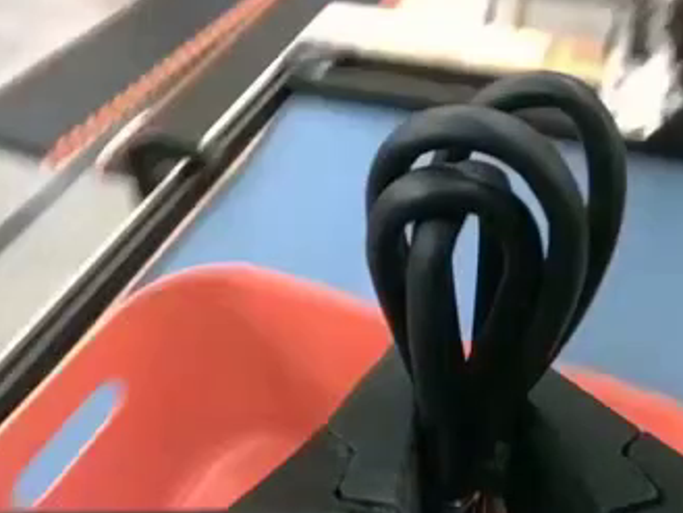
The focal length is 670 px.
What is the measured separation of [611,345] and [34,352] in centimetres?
36.1

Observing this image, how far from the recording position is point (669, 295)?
43.4cm

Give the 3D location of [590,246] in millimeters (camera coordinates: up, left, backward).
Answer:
(1, -30, -80)

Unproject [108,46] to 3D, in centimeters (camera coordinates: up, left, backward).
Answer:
(73.5, 80.8, -242.1)

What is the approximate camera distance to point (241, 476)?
37.4 centimetres

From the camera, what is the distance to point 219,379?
355 millimetres

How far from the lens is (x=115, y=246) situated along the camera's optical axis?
48.9 cm

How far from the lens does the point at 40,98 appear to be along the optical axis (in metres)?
2.220

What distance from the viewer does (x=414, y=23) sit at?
688 millimetres

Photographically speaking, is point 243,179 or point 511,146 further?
point 243,179

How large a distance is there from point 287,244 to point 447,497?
0.425 metres

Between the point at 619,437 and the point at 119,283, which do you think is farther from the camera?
the point at 119,283

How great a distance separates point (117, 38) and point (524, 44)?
6.992ft

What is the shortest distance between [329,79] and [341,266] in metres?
0.224

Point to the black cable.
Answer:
[488,217]

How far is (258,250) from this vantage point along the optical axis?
50.0 cm

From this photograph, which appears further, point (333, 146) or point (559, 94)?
point (333, 146)

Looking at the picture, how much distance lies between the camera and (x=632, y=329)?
1.372 ft
